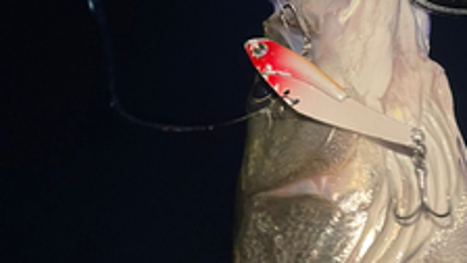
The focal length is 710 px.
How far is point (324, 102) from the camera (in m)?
0.257
